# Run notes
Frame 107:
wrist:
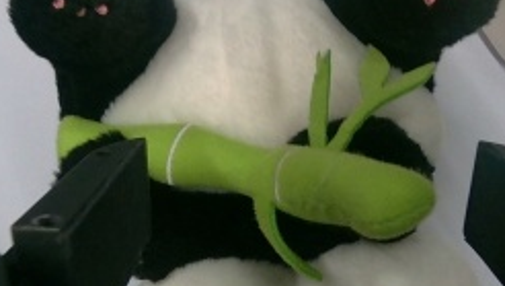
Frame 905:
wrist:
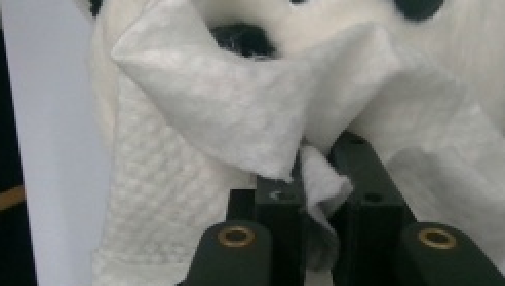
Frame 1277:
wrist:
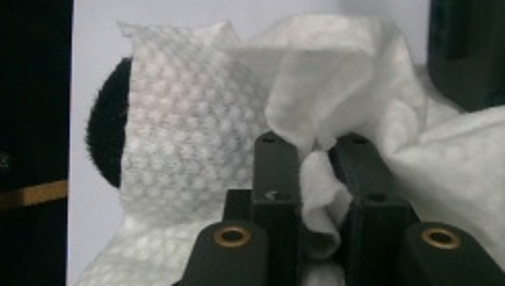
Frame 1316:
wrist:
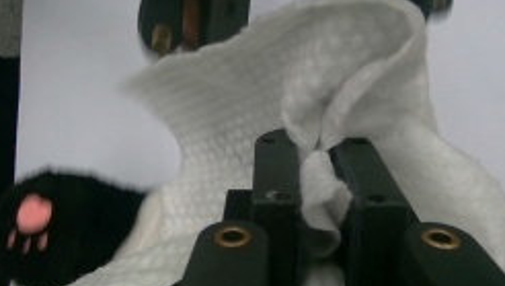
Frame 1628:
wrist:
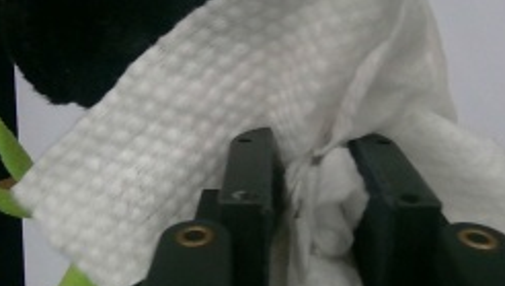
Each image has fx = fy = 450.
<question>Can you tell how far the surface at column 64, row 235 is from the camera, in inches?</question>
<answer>3.8 inches</answer>
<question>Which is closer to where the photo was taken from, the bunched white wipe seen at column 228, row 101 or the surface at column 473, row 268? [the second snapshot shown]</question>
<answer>The surface at column 473, row 268</answer>
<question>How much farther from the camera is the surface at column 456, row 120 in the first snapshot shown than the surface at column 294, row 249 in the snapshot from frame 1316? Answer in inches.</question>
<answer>6.8 inches</answer>
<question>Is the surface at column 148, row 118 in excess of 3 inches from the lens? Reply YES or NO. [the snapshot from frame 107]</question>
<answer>YES</answer>
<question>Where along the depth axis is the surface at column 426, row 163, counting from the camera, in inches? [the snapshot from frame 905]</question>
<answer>3.8 inches</answer>
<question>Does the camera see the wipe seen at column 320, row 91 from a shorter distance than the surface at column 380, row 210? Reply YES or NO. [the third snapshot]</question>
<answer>NO</answer>
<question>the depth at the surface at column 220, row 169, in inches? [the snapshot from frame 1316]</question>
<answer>4.9 inches</answer>
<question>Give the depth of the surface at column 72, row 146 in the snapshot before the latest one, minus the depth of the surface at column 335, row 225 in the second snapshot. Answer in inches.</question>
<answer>7.4 inches</answer>
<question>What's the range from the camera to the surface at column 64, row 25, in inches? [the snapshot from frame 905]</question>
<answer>9.7 inches</answer>
